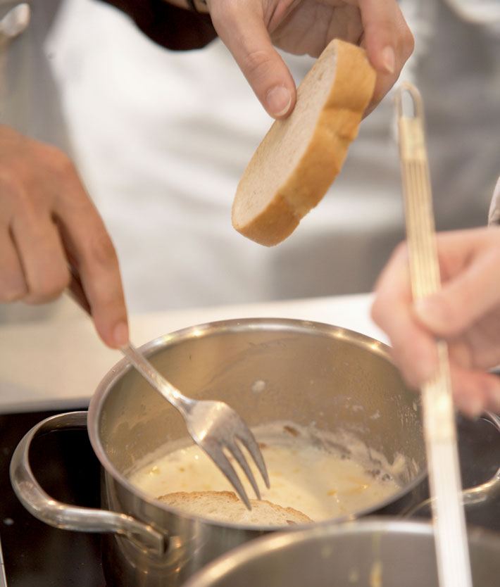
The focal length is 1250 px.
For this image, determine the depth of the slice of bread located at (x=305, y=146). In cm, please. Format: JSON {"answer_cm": 57.1}
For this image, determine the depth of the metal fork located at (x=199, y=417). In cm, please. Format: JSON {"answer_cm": 54.1}
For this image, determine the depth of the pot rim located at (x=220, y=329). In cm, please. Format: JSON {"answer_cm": 58.8}
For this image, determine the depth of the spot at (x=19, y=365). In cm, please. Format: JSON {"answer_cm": 64.2}
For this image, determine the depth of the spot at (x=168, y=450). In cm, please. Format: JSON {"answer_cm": 61.6}
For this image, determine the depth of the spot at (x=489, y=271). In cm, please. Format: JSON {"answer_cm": 44.3}
